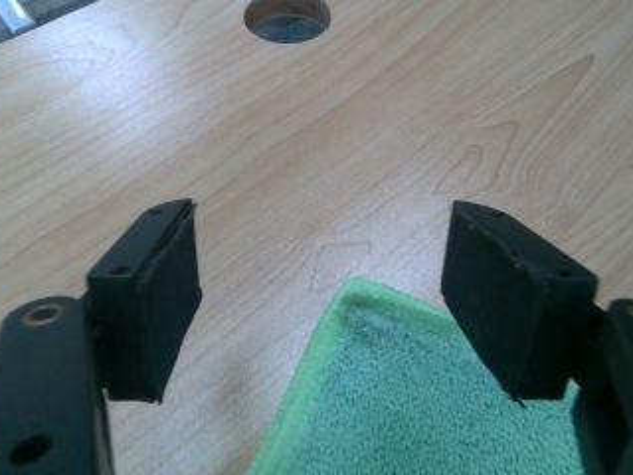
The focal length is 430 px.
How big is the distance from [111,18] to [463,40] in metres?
0.195

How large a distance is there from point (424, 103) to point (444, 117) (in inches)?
0.48

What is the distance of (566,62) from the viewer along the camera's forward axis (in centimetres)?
22.9

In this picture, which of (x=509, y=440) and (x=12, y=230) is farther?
(x=12, y=230)

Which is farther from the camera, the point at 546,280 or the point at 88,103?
the point at 88,103

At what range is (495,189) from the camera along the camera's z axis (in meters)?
0.187

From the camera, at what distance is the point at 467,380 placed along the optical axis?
14.7cm

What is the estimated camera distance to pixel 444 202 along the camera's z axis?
18.3cm

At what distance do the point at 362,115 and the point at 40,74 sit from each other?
0.165 metres

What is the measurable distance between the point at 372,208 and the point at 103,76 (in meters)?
0.153

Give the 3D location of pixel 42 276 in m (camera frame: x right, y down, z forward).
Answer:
(-0.105, 0.015, 0.159)

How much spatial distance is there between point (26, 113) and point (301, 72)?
13.5 centimetres

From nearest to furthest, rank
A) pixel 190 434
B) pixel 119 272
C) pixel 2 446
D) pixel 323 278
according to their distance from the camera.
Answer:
1. pixel 2 446
2. pixel 119 272
3. pixel 190 434
4. pixel 323 278

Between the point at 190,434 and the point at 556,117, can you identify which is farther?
the point at 556,117

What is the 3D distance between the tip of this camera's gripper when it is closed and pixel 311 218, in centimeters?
6.8

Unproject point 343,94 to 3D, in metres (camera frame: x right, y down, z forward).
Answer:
(0.013, -0.070, 0.212)

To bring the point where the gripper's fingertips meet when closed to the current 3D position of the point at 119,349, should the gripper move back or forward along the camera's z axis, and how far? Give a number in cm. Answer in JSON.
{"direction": "back", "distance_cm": 3.2}

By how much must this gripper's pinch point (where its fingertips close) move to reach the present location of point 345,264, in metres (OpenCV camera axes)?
(0.012, 0.015, 0.059)

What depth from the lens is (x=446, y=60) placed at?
226 mm

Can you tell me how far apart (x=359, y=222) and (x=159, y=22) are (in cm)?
16.5

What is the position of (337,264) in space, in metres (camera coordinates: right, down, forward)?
(0.008, 0.010, 0.167)

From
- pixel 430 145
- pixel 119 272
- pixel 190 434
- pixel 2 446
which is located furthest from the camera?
pixel 430 145

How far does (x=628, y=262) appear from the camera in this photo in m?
0.172

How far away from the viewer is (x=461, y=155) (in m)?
0.195

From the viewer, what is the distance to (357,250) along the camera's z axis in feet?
0.557

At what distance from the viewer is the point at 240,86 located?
21.2 centimetres

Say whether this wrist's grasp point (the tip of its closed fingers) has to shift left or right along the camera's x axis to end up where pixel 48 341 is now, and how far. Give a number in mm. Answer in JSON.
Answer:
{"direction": "left", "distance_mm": 41}
